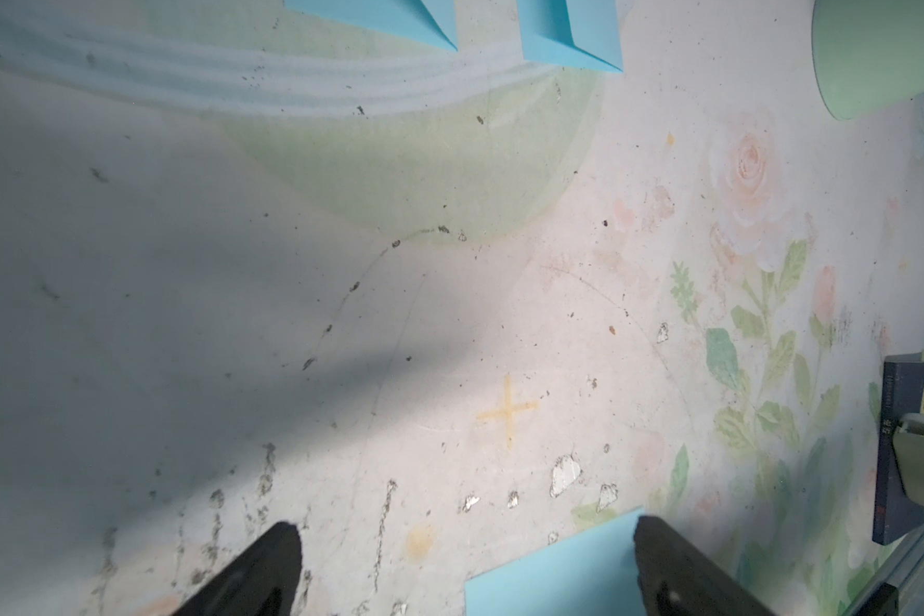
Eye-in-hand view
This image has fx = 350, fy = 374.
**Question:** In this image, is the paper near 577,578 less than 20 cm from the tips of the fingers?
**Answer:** yes

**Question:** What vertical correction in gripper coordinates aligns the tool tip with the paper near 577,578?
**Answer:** down: 10.8 cm

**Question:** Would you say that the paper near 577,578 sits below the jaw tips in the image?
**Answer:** yes

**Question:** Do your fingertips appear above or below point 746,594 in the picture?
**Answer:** above

